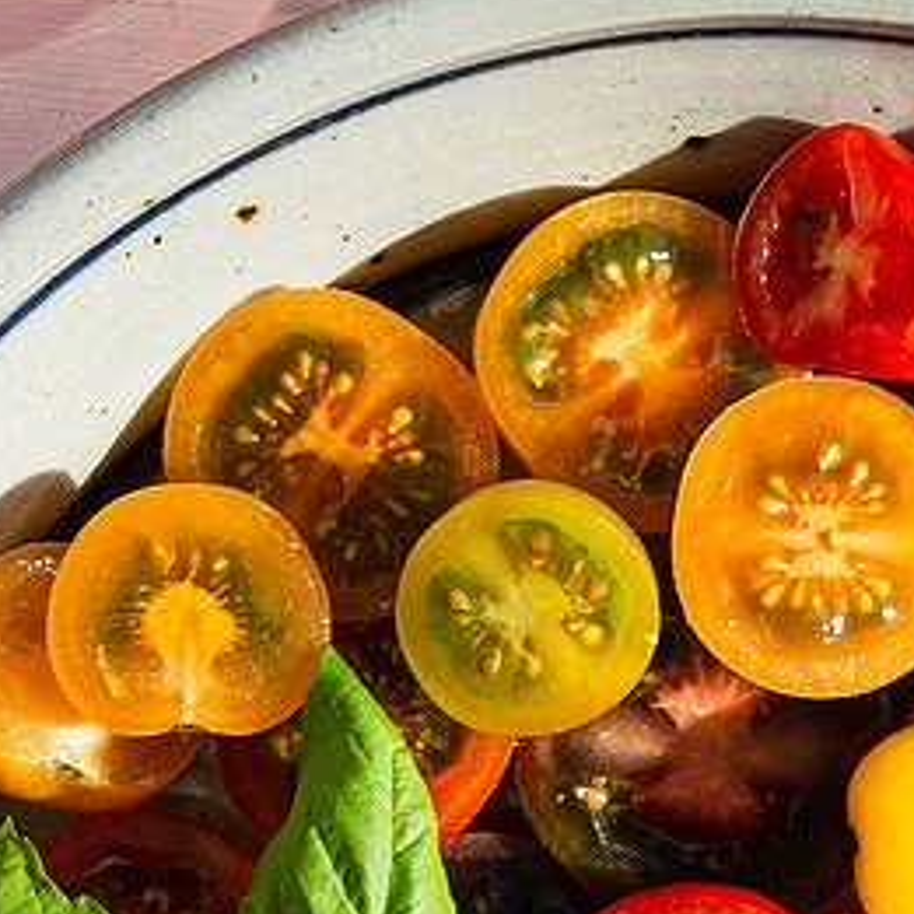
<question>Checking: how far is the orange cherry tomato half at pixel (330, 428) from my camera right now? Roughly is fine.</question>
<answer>50cm</answer>
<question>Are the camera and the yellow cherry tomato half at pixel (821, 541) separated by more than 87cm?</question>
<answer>No</answer>
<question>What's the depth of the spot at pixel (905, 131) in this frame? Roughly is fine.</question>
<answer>49cm</answer>
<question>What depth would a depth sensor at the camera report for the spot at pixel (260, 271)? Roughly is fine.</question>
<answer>49cm</answer>
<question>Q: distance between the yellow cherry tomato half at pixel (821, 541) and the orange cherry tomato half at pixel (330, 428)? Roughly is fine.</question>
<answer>5cm</answer>
